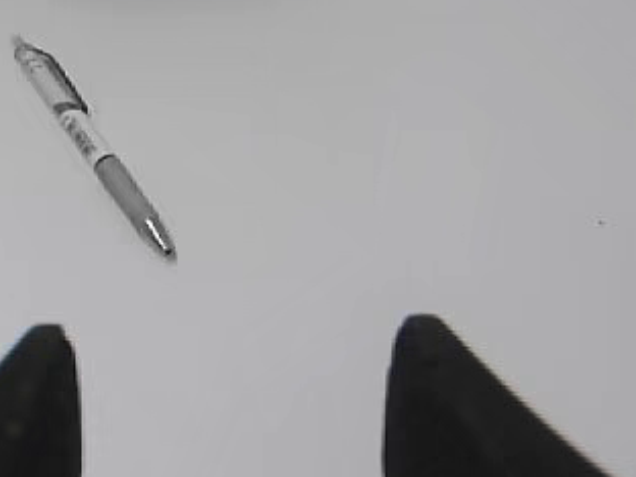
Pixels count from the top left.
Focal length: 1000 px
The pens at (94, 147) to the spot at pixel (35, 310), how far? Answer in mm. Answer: 78 millimetres.
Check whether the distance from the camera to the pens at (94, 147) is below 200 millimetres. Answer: No.
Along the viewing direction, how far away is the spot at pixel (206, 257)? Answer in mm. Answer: 400 millimetres.
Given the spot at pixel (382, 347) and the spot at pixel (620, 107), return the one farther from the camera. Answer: The spot at pixel (620, 107).
